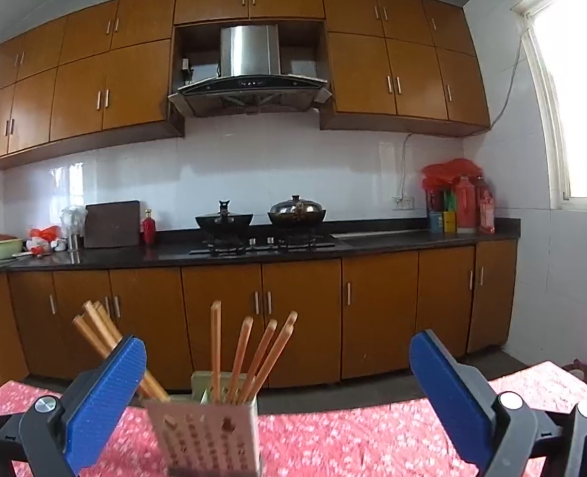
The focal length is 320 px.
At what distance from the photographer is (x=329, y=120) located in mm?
1805

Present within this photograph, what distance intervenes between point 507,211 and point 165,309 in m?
2.071

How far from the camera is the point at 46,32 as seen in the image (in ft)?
4.413

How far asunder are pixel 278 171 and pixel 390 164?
0.768m

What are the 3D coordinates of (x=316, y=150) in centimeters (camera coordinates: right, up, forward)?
(15.4, 56.8, 200.9)

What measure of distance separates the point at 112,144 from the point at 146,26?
2.639 ft

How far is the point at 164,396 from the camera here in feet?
1.018

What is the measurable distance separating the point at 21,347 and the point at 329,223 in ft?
7.022

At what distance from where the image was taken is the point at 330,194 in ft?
6.680

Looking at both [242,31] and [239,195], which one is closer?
[242,31]

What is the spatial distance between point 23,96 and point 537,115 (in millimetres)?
3171

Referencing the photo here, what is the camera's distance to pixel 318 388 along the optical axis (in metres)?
1.577

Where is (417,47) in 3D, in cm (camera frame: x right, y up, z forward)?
(79.7, 120.8, 165.5)

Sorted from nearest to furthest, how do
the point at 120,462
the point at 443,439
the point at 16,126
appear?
the point at 120,462 < the point at 443,439 < the point at 16,126

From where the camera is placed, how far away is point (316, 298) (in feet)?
4.904

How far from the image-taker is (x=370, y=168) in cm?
205.5

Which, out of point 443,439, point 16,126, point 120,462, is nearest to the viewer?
point 120,462

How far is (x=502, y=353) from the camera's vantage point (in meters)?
1.676

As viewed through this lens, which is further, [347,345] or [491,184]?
[491,184]

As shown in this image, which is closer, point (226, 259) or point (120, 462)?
point (120, 462)

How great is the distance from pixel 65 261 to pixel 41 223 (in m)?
0.791

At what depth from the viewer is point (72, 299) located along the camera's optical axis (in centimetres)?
134.7

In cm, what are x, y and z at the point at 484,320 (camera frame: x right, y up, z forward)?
(115.6, -48.3, 162.6)
